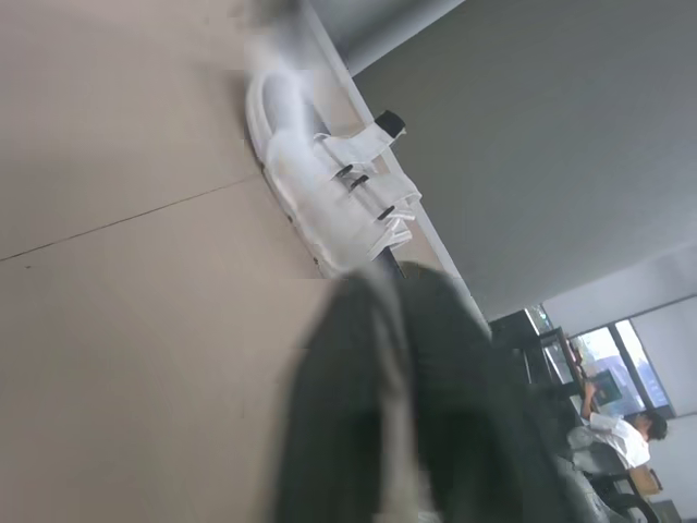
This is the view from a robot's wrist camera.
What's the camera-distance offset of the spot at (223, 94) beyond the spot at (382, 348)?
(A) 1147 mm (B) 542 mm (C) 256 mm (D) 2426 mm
(C) 256 mm
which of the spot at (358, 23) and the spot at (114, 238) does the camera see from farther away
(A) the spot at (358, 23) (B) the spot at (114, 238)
(A) the spot at (358, 23)
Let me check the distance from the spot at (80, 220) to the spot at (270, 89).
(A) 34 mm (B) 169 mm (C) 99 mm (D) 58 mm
(B) 169 mm
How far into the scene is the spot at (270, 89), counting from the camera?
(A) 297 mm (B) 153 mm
(A) 297 mm
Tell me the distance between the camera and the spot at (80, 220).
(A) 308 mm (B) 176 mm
(B) 176 mm
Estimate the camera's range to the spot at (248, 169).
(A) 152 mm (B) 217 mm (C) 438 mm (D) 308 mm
(D) 308 mm
